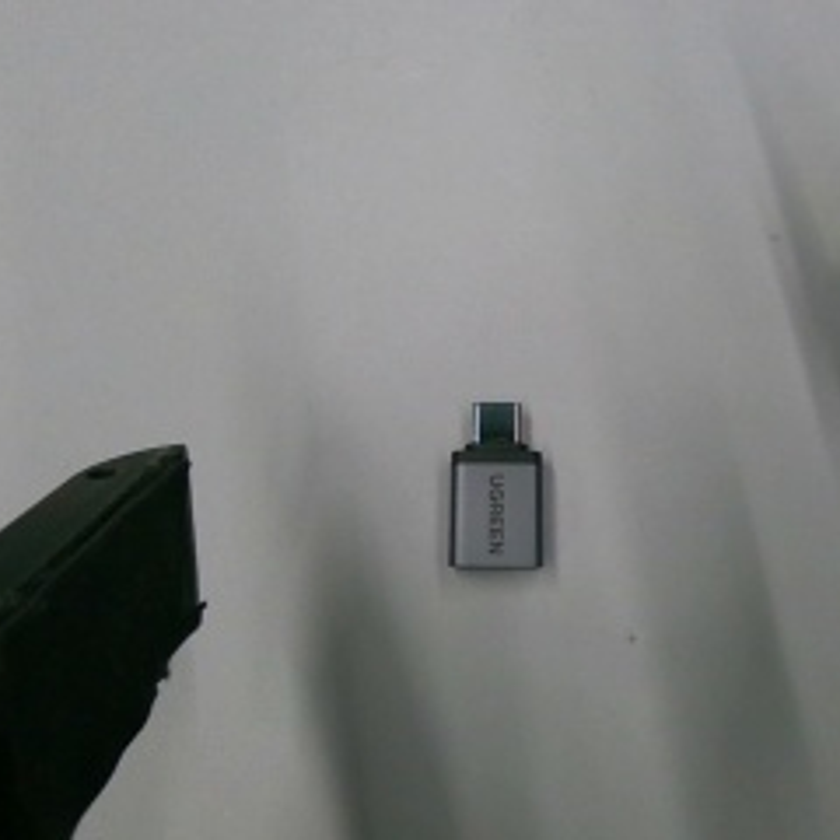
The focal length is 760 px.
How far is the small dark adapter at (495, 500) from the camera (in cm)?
12.0
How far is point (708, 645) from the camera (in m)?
0.119
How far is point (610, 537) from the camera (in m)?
0.123
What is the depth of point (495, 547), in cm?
11.8
